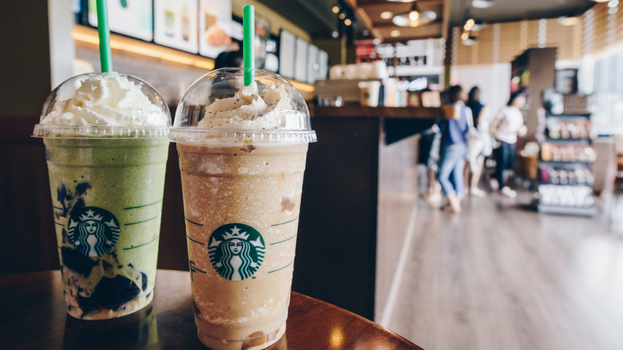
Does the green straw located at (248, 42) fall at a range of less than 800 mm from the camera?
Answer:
yes
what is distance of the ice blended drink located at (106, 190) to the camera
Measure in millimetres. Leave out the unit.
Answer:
361
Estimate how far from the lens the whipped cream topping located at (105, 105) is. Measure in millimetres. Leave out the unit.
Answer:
368
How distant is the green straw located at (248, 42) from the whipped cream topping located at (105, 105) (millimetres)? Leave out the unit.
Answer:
126
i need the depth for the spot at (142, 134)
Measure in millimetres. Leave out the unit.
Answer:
367
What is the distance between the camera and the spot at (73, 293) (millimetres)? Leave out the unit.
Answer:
368
